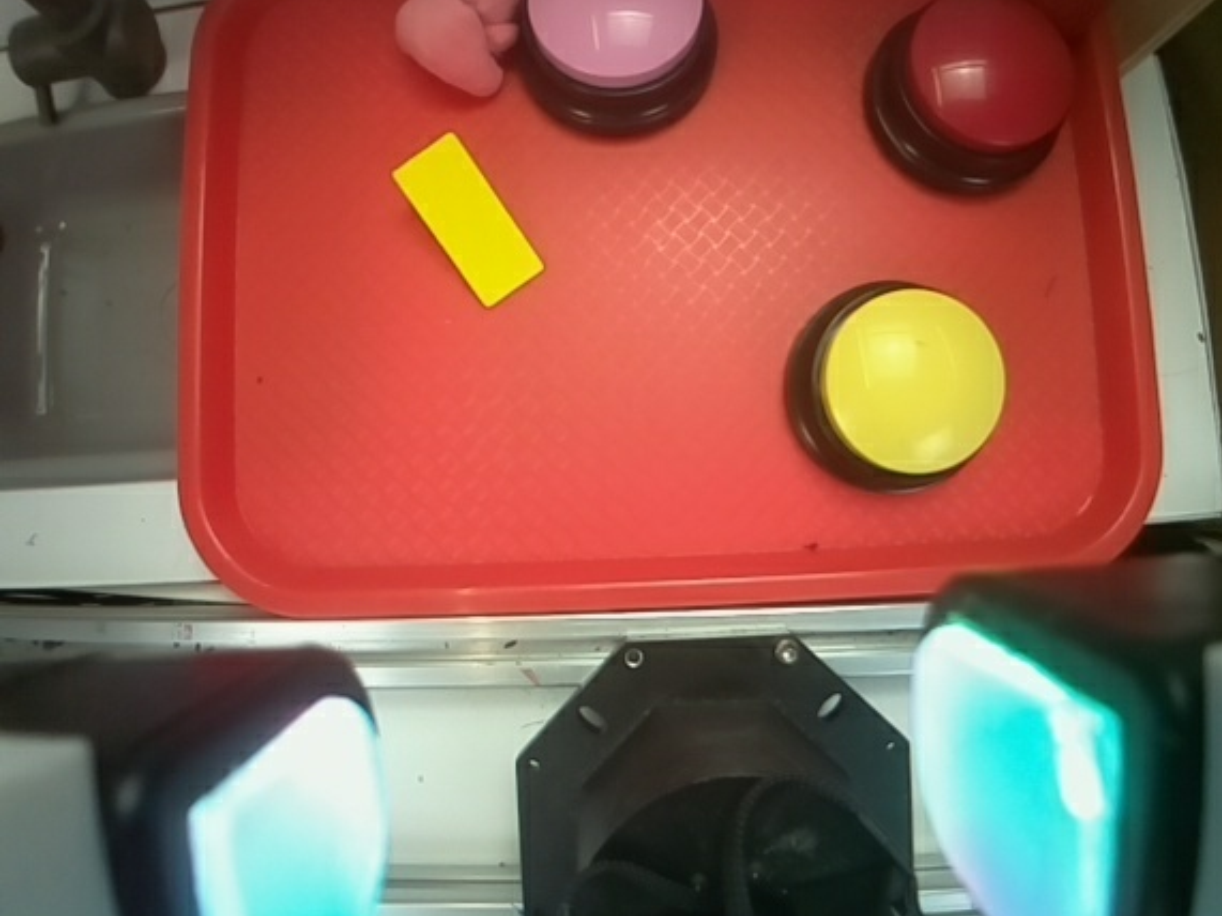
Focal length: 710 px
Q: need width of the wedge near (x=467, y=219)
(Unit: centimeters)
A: About 3.1 cm.
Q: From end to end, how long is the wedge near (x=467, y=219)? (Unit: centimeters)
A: About 6.5 cm.
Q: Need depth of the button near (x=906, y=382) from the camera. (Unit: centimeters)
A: About 26.1 cm.
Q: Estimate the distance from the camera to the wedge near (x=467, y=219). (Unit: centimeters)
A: About 28.4 cm.
